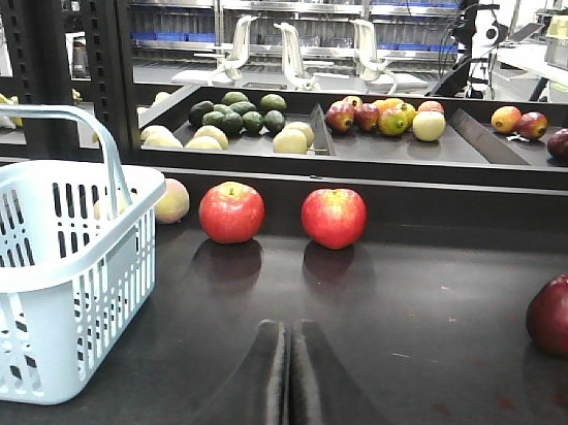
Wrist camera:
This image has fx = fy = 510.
- In this picture, the basket @ 57,265 is left of the gripper or right? Format: JSON
- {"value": "left"}
- Measured only along the gripper's pointing direction, how far away from the fingertips is the basket @ 57,265 (metres)? Format: JSON
- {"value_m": 0.253}
